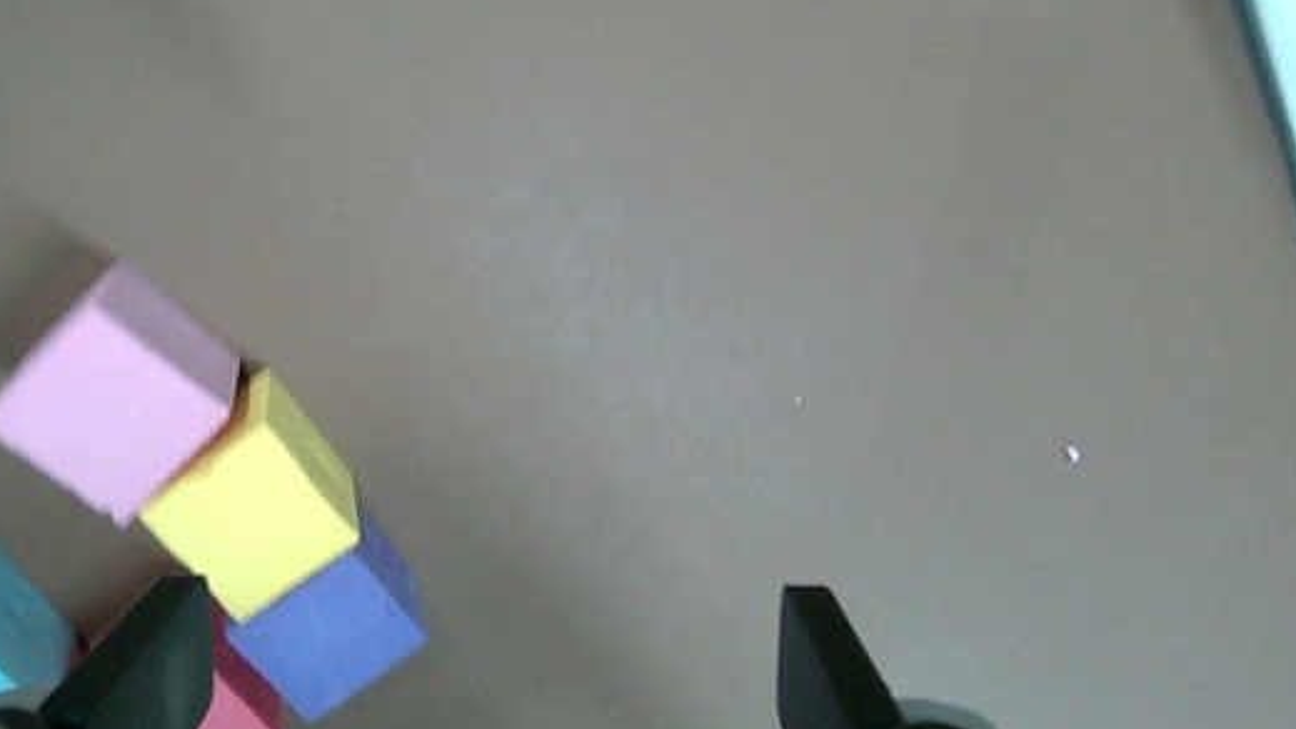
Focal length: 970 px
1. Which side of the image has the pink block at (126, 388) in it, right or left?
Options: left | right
left
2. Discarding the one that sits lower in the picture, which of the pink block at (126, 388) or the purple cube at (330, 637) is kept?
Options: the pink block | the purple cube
the pink block
